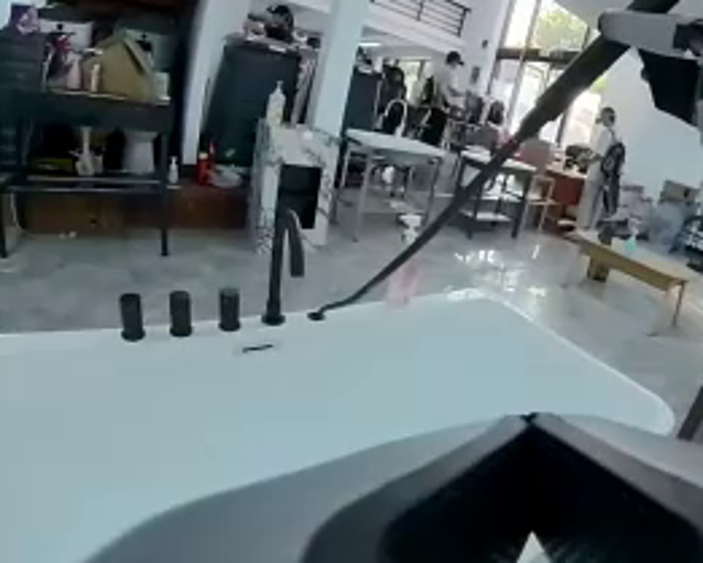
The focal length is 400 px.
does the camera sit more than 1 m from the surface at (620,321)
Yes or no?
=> Yes
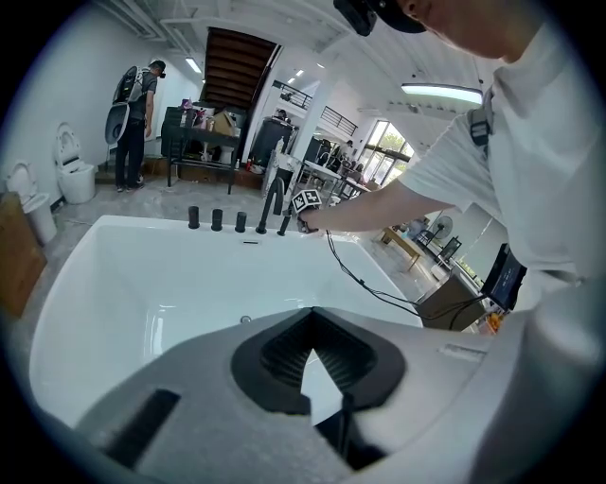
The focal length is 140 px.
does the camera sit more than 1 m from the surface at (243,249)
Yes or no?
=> No
